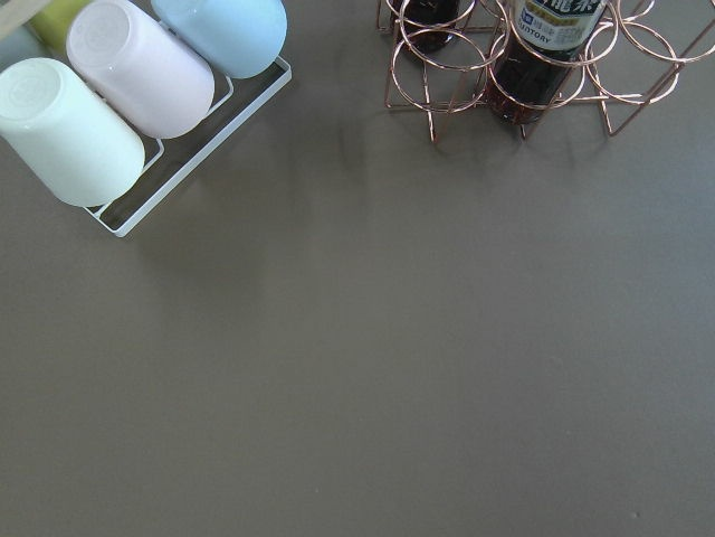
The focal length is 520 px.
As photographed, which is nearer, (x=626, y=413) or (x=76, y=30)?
(x=76, y=30)

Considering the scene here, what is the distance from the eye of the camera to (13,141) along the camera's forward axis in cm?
31.9

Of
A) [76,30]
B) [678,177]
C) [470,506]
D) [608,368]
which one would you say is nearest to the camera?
[76,30]

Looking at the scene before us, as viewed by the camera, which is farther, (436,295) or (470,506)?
(436,295)

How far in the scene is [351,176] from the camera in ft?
1.56

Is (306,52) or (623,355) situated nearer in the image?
(623,355)

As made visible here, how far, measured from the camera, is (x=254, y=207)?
1.524 ft

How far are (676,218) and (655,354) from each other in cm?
12.9

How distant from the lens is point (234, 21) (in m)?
0.37

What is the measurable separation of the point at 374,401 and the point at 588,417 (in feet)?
0.57

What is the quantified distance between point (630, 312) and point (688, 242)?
0.09m

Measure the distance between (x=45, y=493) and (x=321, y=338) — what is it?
242 mm

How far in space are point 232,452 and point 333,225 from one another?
20.6 centimetres

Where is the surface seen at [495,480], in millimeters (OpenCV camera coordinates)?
(109, 165, 411)

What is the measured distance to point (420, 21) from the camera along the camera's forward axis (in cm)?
47.4

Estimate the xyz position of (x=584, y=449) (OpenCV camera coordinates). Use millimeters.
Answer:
(183, 143, 419)

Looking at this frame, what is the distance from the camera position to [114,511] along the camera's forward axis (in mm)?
396

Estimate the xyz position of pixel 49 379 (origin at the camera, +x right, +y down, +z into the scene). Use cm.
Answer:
(-25.0, 8.8, 42.1)

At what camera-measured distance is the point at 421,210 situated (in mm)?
469

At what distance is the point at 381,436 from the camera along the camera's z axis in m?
0.42

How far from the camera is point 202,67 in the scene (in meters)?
0.38

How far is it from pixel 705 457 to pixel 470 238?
0.26 m

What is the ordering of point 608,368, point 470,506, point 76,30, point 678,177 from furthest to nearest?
point 678,177, point 608,368, point 470,506, point 76,30
